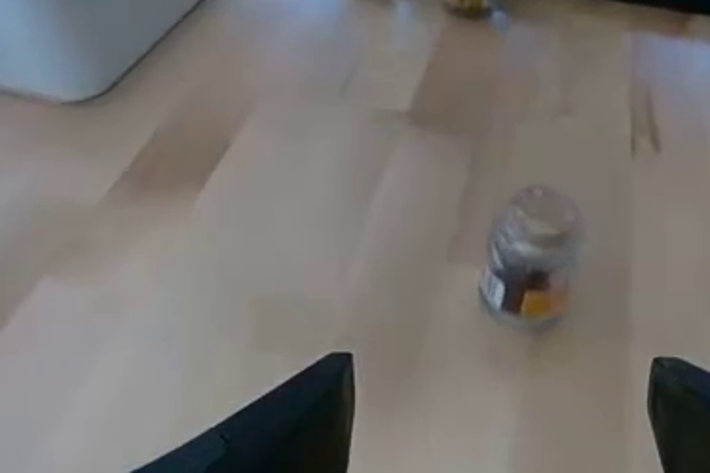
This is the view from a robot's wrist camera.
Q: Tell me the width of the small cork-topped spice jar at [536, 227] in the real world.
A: 3.7 centimeters.
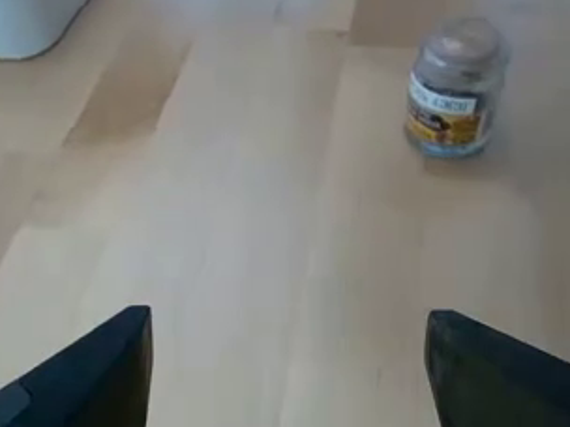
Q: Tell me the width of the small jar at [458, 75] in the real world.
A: 3.7 centimeters.
